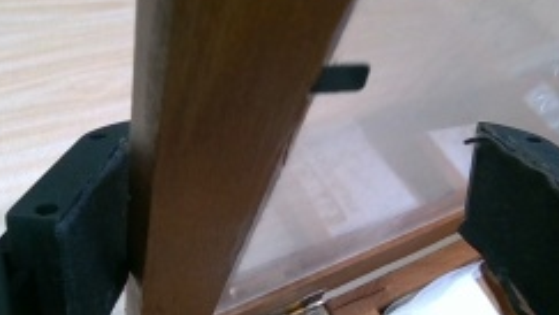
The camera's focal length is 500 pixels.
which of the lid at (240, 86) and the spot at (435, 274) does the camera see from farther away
spot at (435, 274)
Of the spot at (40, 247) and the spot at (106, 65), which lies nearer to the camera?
spot at (40, 247)
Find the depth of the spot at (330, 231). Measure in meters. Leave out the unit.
0.104
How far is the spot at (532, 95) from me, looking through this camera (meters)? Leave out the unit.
0.106
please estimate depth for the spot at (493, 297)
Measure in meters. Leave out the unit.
0.176
